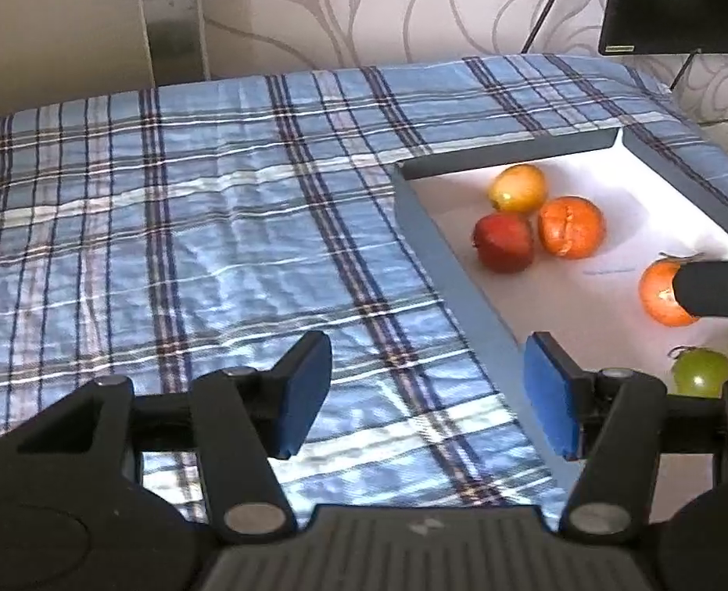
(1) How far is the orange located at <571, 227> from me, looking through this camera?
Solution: 0.304 metres
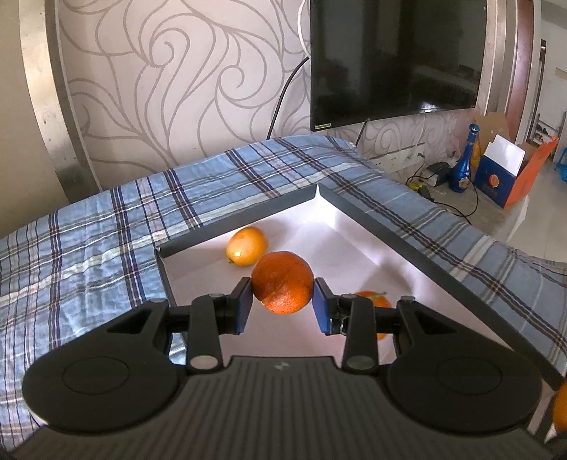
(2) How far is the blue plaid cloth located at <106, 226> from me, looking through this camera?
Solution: 0.283 metres
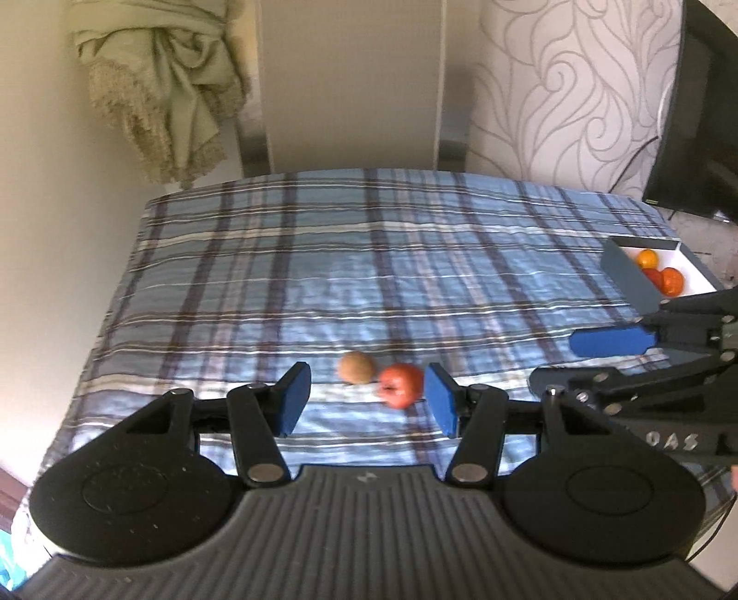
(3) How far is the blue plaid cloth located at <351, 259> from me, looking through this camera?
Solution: 0.354 metres
